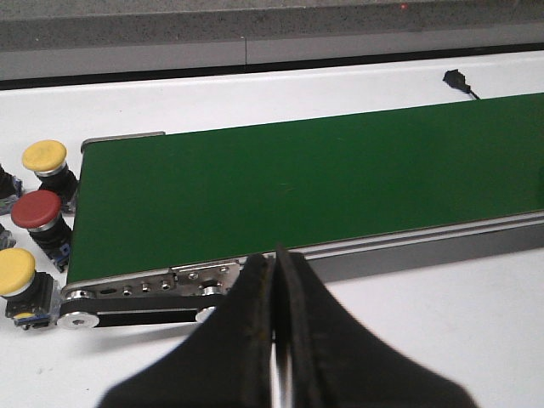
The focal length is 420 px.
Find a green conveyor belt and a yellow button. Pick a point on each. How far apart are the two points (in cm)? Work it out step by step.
Green conveyor belt: pixel (193, 197), depth ≈ 36.6 cm
Yellow button: pixel (46, 155), depth ≈ 38.5 cm
Offset across the image ≈ 14.3 cm
Depth offset = 38.5 − 36.6 = 1.9 cm
Total distance = √(offset across the image² + depth offset²) = √(14.3² + 1.9²) = 14.4 cm
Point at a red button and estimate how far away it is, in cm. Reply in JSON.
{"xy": [38, 207], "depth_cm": 34.7}
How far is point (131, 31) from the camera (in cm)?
52.1
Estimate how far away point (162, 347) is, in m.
0.353
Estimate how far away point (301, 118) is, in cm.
54.0
